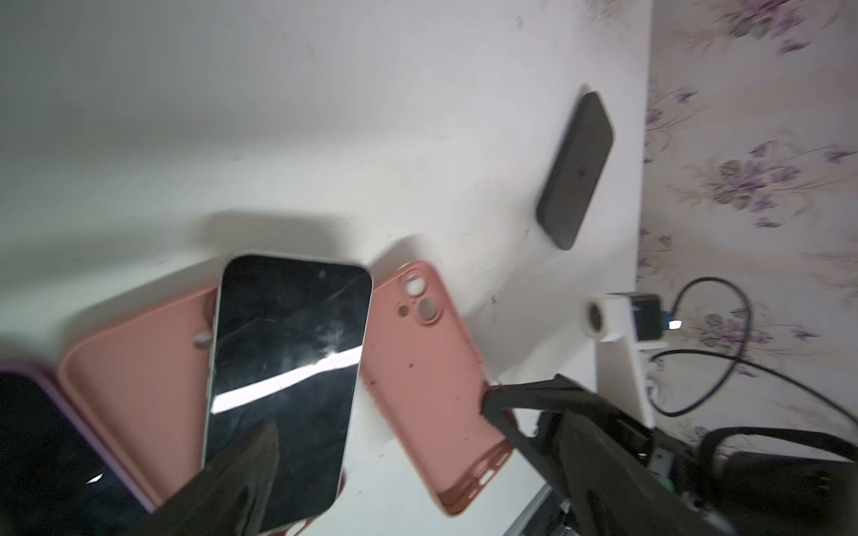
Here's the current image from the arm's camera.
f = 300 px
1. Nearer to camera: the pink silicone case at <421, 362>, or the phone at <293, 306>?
the phone
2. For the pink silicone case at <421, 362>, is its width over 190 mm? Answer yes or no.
no
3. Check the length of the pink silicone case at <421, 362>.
about 159 mm
